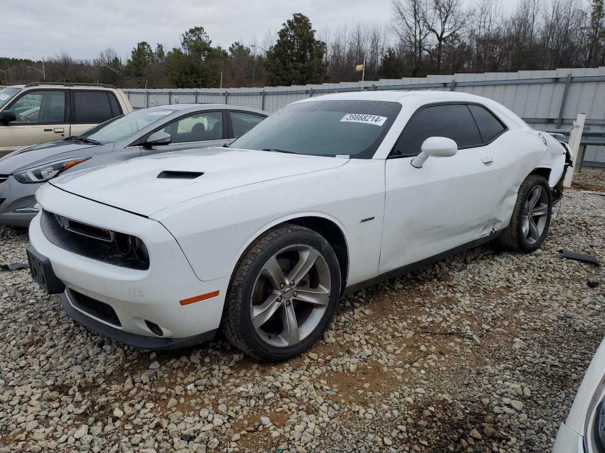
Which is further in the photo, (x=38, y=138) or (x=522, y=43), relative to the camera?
(x=522, y=43)

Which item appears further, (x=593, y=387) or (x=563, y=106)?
(x=563, y=106)

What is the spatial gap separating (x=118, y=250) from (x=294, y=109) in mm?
2165

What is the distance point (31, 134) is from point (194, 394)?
6.21 m

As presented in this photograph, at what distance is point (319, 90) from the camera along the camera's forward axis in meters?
17.9

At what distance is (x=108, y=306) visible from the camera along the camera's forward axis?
232cm

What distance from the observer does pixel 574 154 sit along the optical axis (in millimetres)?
9242

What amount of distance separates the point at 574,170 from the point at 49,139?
1097cm

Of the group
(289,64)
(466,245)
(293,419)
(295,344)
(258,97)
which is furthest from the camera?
(289,64)

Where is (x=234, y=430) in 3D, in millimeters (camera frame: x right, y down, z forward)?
(-326, 972, 2141)

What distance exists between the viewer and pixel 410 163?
122 inches

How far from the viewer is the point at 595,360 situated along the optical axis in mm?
1521

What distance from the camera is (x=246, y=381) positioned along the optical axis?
8.09ft

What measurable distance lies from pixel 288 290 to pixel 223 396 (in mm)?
654

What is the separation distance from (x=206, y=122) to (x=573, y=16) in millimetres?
26417

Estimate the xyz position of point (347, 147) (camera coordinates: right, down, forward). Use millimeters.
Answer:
(311, -546, 3098)

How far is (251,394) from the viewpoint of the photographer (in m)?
2.36

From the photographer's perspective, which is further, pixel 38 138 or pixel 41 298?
pixel 38 138

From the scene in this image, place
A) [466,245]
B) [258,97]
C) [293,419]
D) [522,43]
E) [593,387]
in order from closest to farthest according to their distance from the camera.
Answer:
[593,387] < [293,419] < [466,245] < [258,97] < [522,43]

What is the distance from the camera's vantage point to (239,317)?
2314mm

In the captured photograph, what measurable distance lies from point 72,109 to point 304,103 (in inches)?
194

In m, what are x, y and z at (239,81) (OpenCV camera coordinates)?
(-5.02, -11.65, 36.00)

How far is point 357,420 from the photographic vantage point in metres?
2.21
